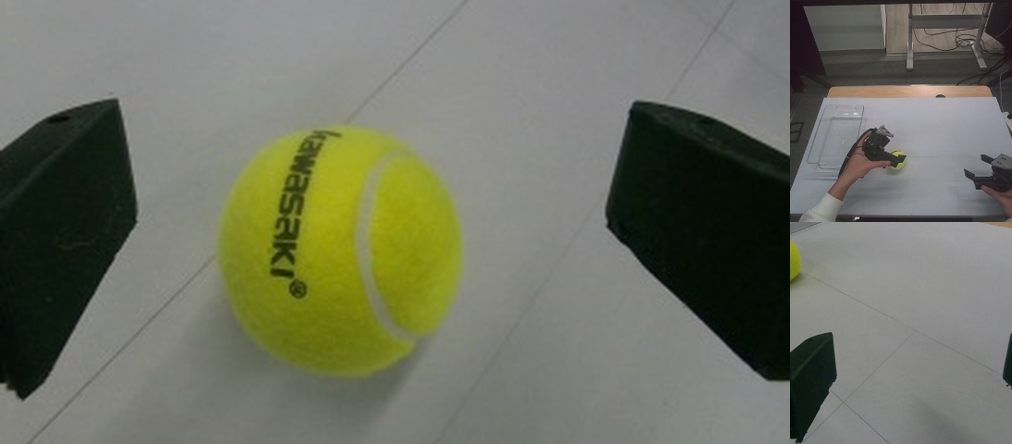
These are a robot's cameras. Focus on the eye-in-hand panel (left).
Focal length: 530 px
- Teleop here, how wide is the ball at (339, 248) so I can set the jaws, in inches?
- Close to 2.4 inches.
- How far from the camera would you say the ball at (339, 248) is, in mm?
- Depth: 117 millimeters.
